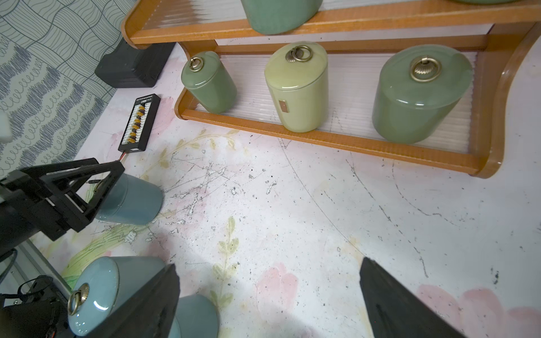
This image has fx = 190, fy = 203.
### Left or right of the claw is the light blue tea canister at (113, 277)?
I'd say left.

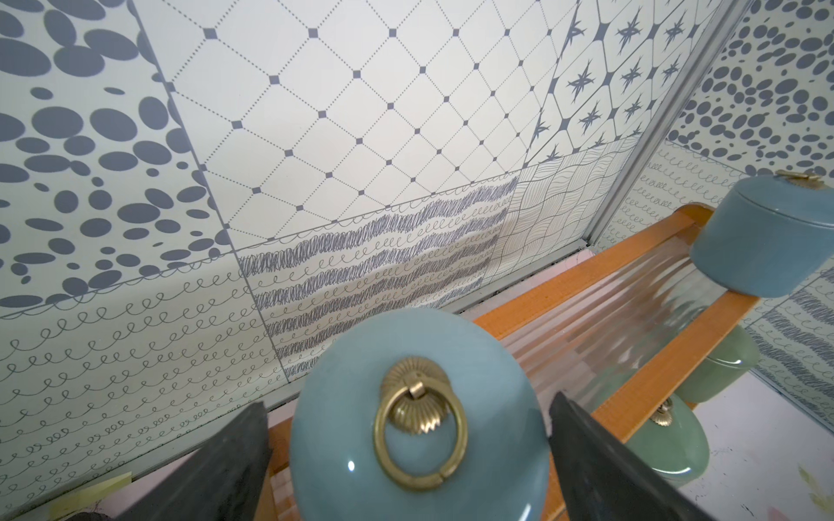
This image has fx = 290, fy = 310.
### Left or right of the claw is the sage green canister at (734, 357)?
I'd say right.

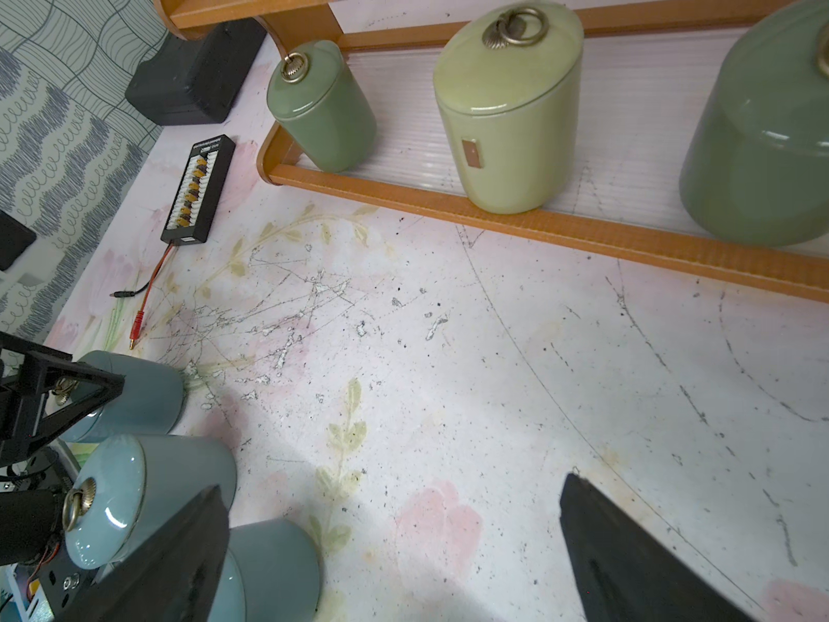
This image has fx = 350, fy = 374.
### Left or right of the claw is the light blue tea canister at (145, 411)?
I'd say left.

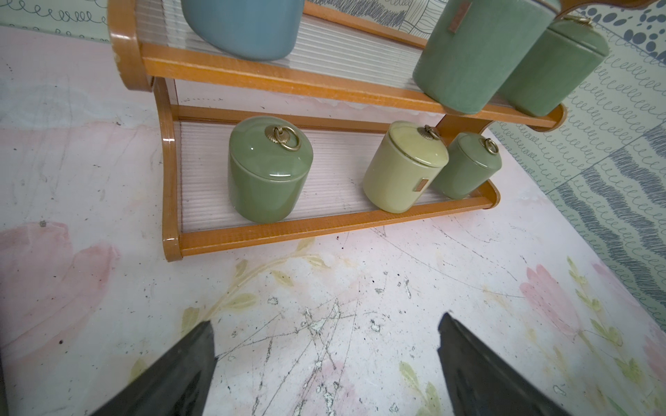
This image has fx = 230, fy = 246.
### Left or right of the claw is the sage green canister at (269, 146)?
I'd say left.

